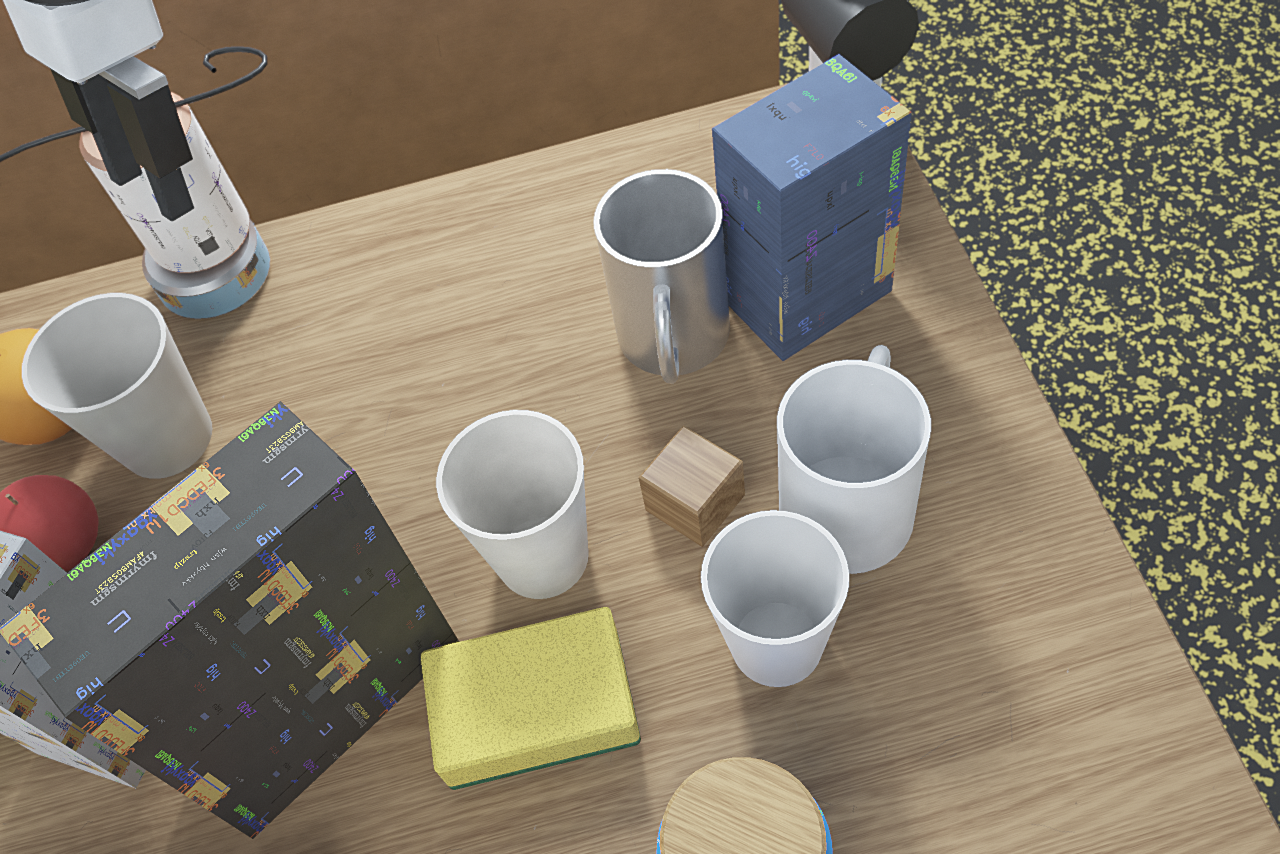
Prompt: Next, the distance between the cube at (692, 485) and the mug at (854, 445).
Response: 4.3 inches

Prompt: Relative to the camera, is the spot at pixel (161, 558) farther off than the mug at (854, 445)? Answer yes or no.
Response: No

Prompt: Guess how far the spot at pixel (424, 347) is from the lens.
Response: 33.4 inches

